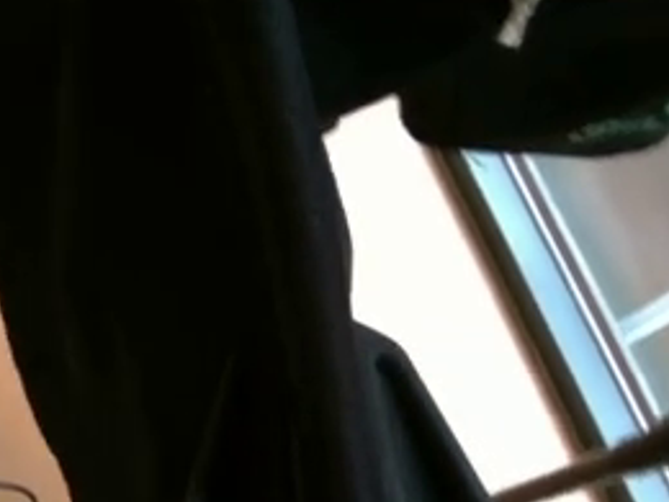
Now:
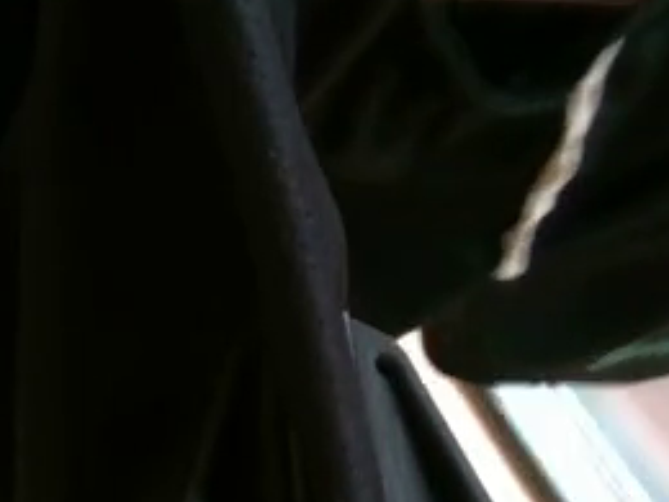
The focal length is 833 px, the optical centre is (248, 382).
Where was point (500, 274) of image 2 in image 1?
[500, 40]
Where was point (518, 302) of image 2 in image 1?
[503, 72]
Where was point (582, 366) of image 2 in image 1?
[559, 140]
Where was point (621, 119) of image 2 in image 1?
out of view
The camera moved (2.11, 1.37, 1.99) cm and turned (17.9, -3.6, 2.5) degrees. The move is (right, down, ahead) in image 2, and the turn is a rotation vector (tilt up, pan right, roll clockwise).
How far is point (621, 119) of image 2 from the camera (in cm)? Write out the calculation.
Same point in image 1: out of view, so can't triangulate
Estimated depth ~ 41.7 cm
